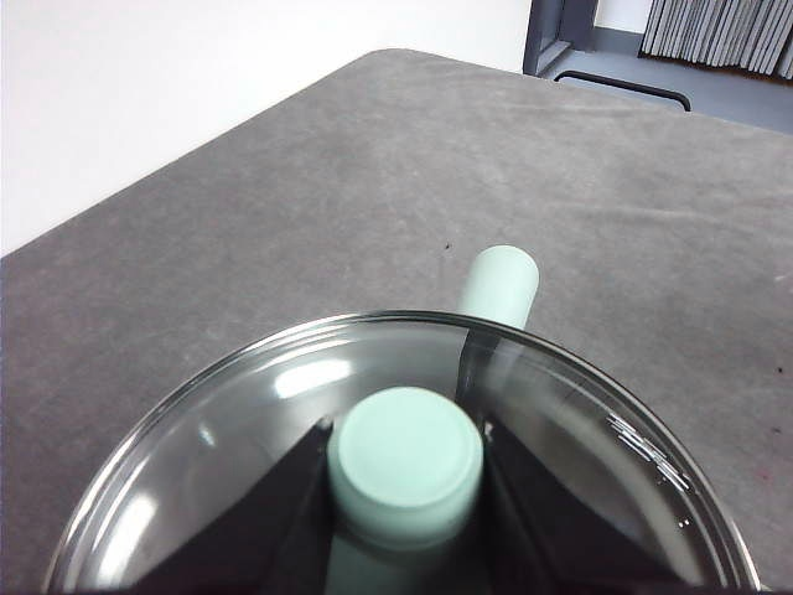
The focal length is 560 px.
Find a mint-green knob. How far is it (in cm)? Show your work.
Location: (405, 449)
Opposite edges: (405, 387), (405, 549)
Span in the image = 549 − 387 = 162 px
Physical span ≈ 3.1 cm
Depth = focal length × physical span ÷ span in the image = 560 × 3.1 ÷ 162 = 10.7 cm
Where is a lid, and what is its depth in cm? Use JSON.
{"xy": [207, 443], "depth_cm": 16.3}
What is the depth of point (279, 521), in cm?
8.2
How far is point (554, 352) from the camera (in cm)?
18.1
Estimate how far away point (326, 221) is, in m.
0.479
